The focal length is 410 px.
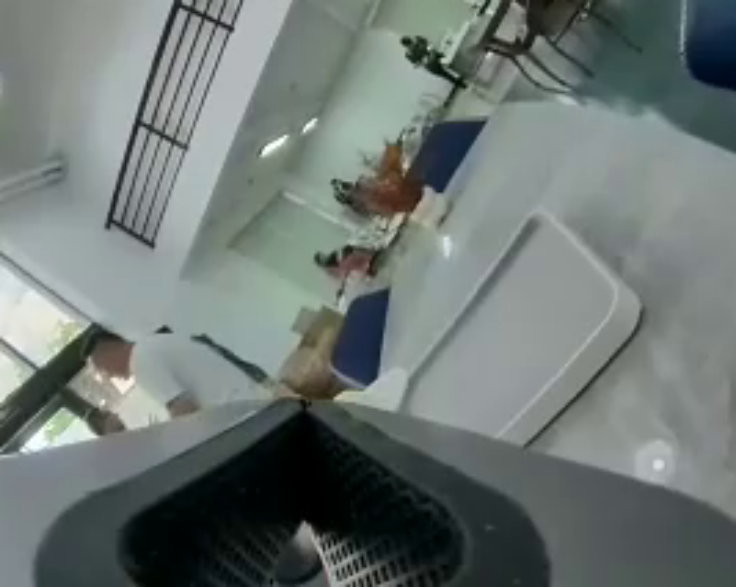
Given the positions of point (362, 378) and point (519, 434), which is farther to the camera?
point (362, 378)

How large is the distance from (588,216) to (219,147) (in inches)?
173.72

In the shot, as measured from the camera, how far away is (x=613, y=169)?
468 millimetres

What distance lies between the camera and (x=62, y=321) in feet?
12.261

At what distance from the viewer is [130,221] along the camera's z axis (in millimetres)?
4711

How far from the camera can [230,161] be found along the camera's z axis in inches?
172.58

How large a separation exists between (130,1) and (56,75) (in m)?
1.396

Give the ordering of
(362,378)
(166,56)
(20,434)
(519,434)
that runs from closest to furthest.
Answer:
(519,434) → (362,378) → (20,434) → (166,56)

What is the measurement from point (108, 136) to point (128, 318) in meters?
2.189

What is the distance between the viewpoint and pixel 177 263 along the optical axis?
5.015 meters

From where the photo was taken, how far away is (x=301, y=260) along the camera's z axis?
5958 millimetres

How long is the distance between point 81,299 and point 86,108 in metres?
2.264

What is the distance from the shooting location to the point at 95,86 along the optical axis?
3.733 m

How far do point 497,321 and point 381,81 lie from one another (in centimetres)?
560.4

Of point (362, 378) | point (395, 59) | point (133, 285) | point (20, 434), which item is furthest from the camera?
point (395, 59)

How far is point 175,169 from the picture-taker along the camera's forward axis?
170.92 inches

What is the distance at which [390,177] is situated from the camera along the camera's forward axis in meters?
1.037

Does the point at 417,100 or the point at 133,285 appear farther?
the point at 417,100

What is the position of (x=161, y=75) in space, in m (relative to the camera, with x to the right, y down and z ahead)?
(-2.228, -2.310, 3.735)

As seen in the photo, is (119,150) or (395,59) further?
(395,59)

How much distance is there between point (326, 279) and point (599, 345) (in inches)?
223.59

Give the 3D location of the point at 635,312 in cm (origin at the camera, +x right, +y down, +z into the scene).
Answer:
(23.0, 2.4, 34.3)

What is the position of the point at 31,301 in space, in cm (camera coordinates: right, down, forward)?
(-351.3, 24.9, 362.7)
